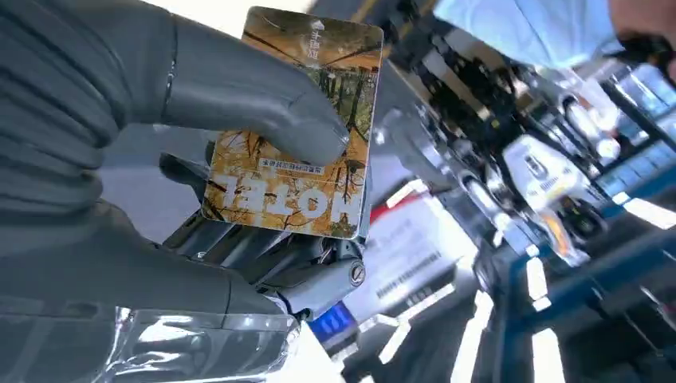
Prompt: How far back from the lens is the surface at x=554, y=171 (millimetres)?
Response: 1689 mm.

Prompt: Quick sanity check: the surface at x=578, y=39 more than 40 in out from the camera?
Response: No.

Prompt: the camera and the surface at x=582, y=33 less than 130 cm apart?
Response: Yes.

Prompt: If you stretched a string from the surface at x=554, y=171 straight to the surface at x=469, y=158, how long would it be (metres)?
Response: 0.428 m.

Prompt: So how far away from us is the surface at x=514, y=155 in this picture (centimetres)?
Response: 175.3 cm.

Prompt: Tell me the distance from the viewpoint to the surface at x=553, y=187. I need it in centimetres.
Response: 169.9 cm.

